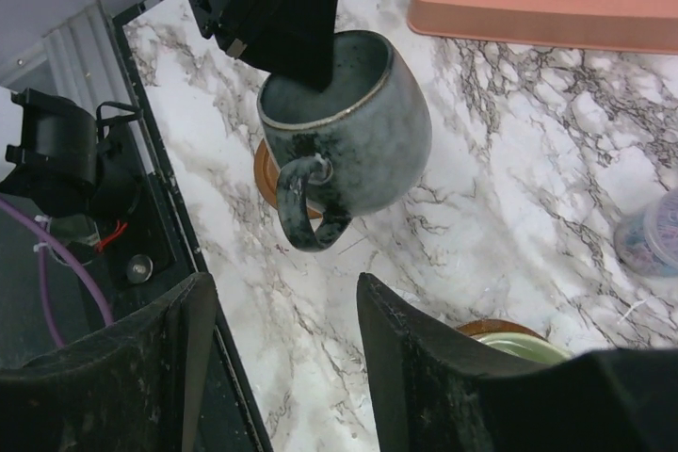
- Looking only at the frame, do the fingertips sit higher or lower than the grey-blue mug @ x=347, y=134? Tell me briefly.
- In the frame, the fingertips appear lower than the grey-blue mug @ x=347, y=134.
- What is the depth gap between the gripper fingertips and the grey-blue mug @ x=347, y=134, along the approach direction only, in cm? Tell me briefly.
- Something like 8.3 cm.
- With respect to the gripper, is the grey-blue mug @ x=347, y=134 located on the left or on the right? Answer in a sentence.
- It's right for the grey-blue mug @ x=347, y=134.
